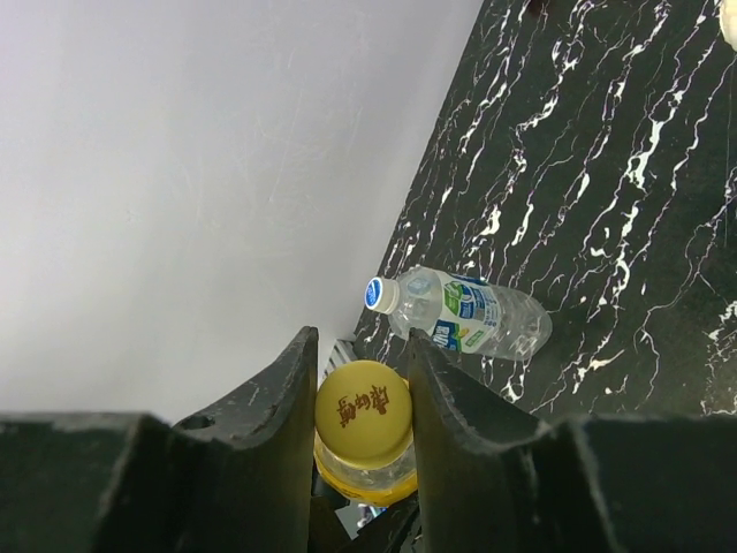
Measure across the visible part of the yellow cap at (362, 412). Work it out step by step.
Real size ≈ 3.0 cm
Edges: (361, 361), (365, 469)
Size in the image = √((365 - 361)² + (469 - 361)²) = 108 px
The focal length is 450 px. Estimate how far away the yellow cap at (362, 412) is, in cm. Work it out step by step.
Depth = focal length × real size / size in the image = 450 × 3.0 / 108 = 12.5 cm
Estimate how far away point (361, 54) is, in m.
0.713
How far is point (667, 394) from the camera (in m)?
0.358
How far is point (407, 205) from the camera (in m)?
0.779
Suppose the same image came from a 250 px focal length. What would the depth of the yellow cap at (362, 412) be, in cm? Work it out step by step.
Depth = focal length × real size / size in the image = 250 × 3.0 / 108 = 6.9 cm
